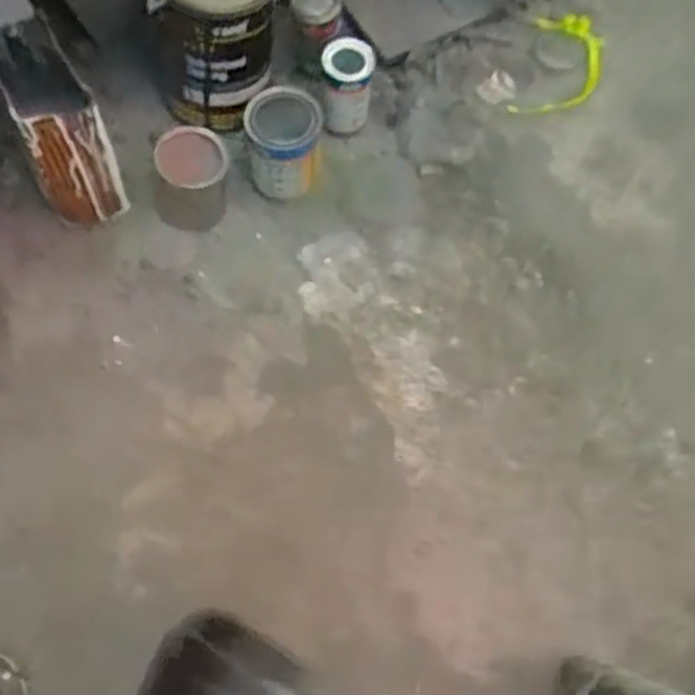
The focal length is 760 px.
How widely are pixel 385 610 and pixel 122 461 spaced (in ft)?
1.27

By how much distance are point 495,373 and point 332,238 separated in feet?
0.98

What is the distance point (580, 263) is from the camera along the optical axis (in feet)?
3.81

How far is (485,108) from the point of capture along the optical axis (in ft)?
4.07

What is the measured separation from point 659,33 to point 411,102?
0.50 meters

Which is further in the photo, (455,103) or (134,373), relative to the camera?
(455,103)

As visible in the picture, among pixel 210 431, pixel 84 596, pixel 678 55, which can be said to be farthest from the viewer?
pixel 678 55

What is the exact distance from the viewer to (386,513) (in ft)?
3.24

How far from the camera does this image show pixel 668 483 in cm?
103.3

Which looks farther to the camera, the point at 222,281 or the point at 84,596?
the point at 222,281

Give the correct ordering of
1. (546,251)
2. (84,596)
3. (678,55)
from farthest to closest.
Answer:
(678,55) > (546,251) > (84,596)

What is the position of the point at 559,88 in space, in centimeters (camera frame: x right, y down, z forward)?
(37.0, -45.4, 136.0)

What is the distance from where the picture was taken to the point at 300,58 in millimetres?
1148

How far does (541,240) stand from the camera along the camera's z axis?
1.17 metres

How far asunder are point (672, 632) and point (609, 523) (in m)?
0.15

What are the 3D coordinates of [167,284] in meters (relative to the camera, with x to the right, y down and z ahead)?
(-0.251, -0.087, 1.049)

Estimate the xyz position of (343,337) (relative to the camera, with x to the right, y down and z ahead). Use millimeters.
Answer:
(-6, -14, 1027)

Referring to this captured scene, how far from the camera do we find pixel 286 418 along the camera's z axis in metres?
1.01

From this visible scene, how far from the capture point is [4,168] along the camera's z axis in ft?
3.62

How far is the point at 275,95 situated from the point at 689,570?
0.83m

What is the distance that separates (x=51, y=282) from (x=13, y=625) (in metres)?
0.46

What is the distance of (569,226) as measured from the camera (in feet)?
3.87

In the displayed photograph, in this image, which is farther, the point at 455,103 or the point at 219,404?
the point at 455,103
